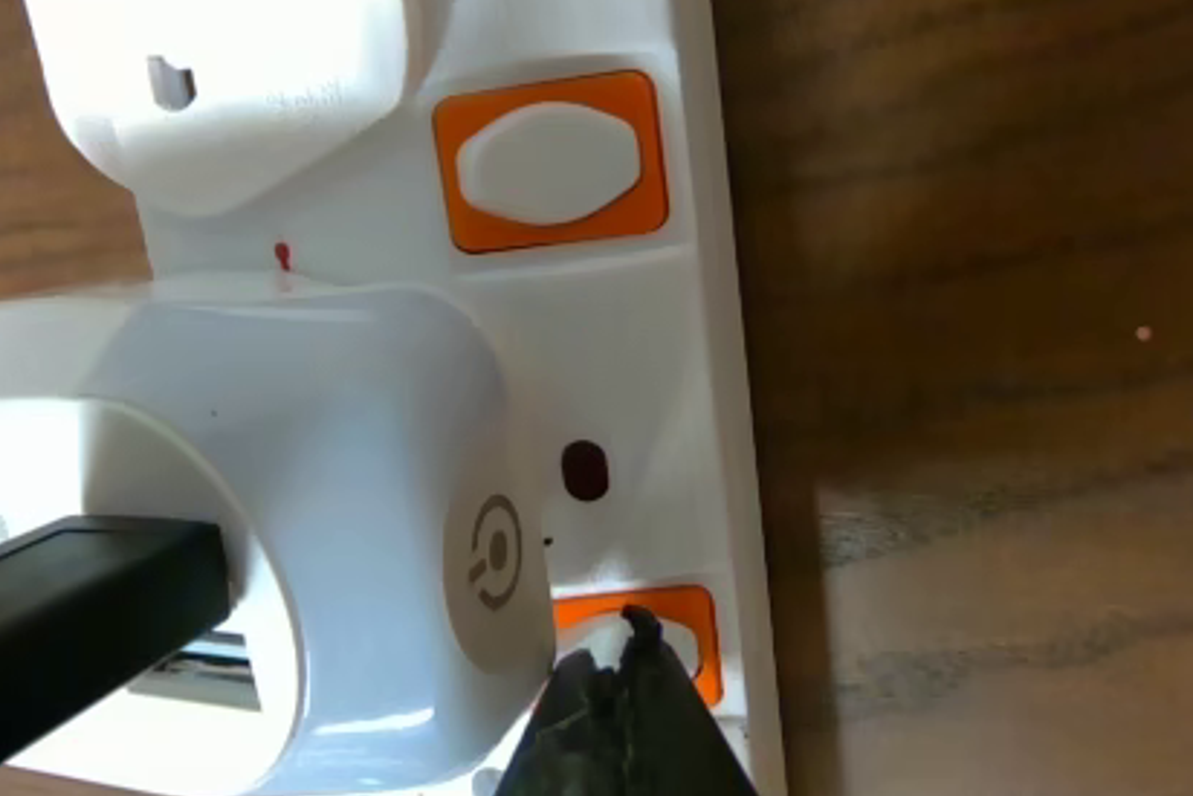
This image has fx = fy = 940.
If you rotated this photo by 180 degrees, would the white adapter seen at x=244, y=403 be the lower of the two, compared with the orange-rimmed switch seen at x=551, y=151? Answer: No
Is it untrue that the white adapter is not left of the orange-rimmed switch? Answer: Yes
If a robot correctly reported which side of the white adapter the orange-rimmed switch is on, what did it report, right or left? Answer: Right
